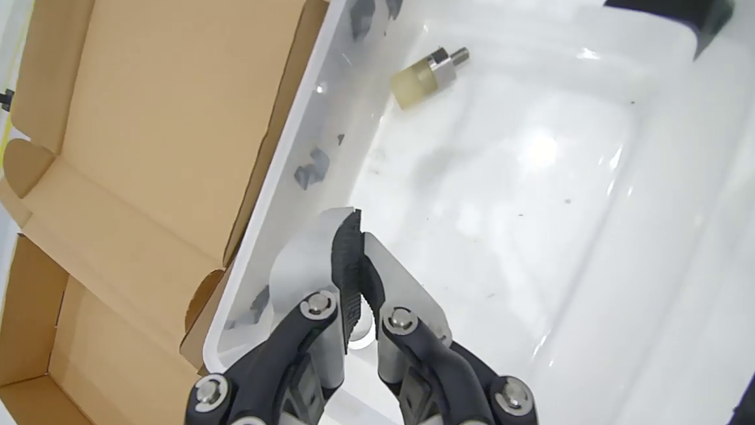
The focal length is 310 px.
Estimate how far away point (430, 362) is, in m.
0.075
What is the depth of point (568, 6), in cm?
21.0
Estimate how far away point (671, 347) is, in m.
0.182
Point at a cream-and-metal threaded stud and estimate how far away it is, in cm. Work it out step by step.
Pixel: (428, 76)
Edges: (393, 97), (469, 51)
Size in the image = √((469 - 393)² + (97 - 51)²) = 89 px
Physical size ≈ 6.2 cm
Distance = focal length · physical size / size in the image = 310 · 6.2 / 89 = 21.6 cm
